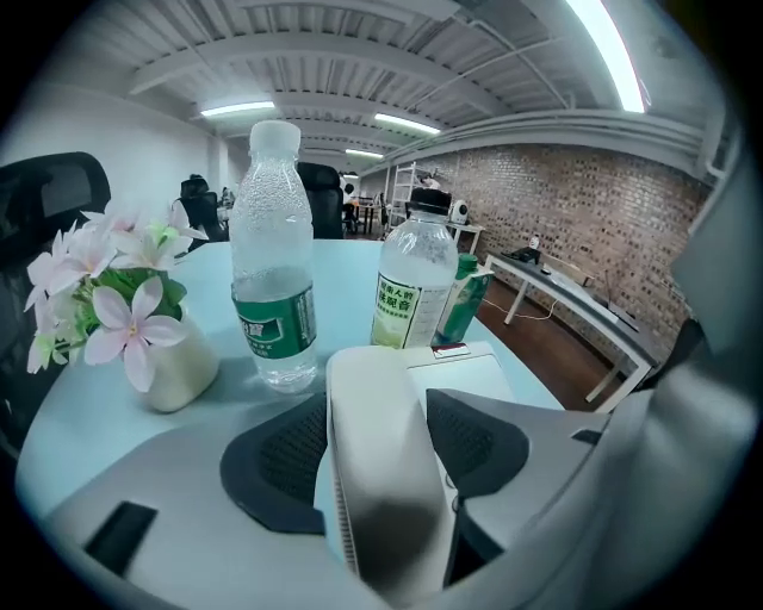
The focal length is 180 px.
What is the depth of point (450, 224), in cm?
290.9
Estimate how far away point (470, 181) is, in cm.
295.3
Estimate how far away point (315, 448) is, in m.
0.069
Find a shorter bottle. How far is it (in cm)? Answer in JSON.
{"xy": [420, 255], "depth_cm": 12.1}
